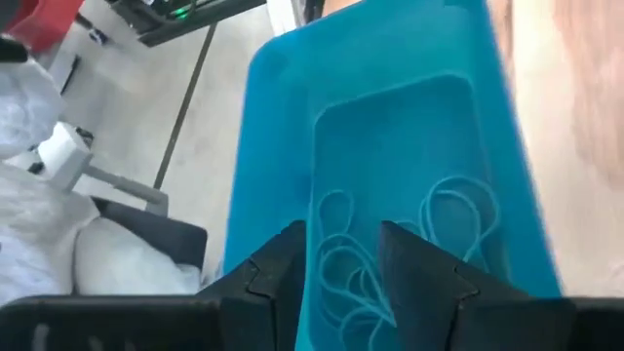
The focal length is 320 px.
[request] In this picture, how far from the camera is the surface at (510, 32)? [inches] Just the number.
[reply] 7.3
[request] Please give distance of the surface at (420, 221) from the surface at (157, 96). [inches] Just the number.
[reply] 87.4
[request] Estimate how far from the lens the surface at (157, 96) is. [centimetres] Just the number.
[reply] 203.5
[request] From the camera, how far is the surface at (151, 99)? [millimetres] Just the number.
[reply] 2058
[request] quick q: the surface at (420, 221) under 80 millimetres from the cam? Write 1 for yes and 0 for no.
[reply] 0
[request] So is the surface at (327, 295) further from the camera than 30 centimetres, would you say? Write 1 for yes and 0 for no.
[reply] 0
